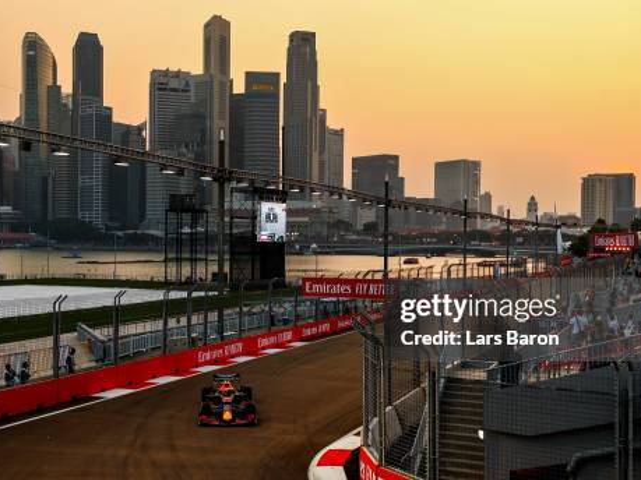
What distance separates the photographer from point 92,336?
26.8m

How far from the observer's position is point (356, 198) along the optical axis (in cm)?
5525

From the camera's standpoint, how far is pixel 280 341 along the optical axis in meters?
30.1

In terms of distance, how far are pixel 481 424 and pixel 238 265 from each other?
1596 inches

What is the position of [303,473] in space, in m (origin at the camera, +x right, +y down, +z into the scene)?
(-0.30, 4.17, 12.97)

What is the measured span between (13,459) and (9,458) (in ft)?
0.51

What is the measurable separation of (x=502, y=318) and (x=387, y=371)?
21.6ft

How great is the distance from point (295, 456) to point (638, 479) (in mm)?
7299

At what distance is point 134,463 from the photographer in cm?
1317

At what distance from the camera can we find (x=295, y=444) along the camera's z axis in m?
14.9

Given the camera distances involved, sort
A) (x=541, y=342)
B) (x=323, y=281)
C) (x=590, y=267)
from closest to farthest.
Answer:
(x=541, y=342)
(x=590, y=267)
(x=323, y=281)

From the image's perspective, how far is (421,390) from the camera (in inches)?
533

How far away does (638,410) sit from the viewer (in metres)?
8.41

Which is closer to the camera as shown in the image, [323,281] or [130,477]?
[130,477]

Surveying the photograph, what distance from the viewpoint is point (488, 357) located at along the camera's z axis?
15458 millimetres

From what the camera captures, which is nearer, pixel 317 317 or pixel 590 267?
pixel 590 267

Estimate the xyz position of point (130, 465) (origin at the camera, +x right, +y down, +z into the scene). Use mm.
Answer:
(-3427, 4068, 13080)

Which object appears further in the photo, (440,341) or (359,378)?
(359,378)

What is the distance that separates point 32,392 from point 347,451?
27.2 feet

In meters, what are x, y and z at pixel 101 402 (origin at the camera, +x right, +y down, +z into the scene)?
(-5.60, 4.16, 18.51)

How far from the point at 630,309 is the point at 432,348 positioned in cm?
552

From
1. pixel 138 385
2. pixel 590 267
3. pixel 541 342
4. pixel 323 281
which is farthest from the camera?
pixel 323 281

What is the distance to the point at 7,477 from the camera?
12.4m
